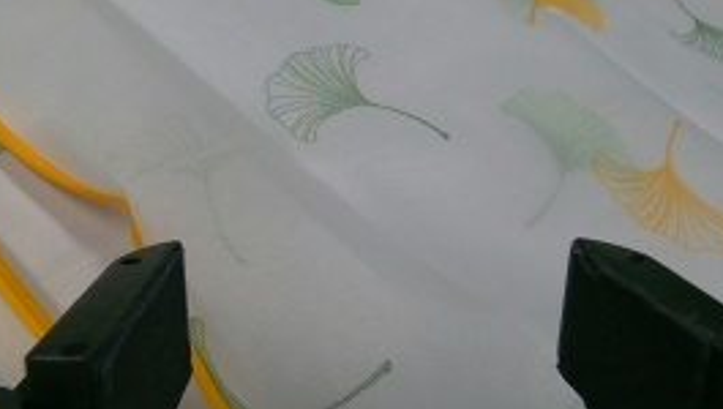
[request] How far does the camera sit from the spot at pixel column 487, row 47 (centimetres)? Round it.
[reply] 25 centimetres
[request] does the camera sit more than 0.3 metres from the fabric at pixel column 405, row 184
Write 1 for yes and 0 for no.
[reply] 0
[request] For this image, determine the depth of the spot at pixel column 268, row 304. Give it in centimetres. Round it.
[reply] 15 centimetres
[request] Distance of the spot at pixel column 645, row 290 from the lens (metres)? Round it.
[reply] 0.08 metres
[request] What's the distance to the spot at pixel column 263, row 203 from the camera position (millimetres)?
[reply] 171 millimetres
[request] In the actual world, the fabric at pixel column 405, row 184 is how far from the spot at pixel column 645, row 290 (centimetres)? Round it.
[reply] 11 centimetres
